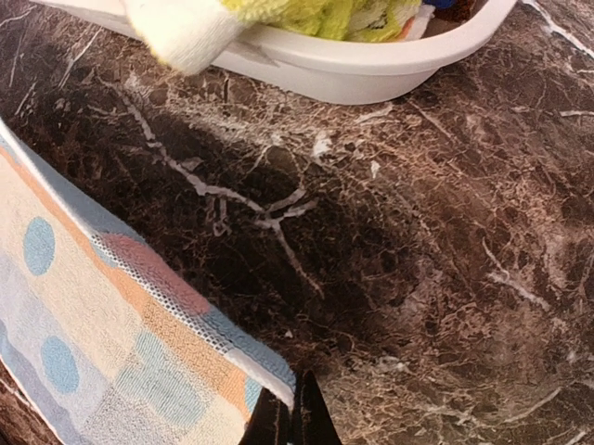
Prompt: What's the camera's distance to pixel column 185, row 135?
a: 180mm
b: 84mm
Response: a

Prompt: What's the camera's distance to pixel column 493, row 256?
a: 267mm
b: 143mm
Response: b

Prompt: What's the camera's distance to pixel column 265, row 295?
a: 161mm
b: 244mm
Response: a

Prompt: What's the camera's distance to pixel column 428, row 405?
a: 46mm
b: 139mm
c: 80mm
Response: b

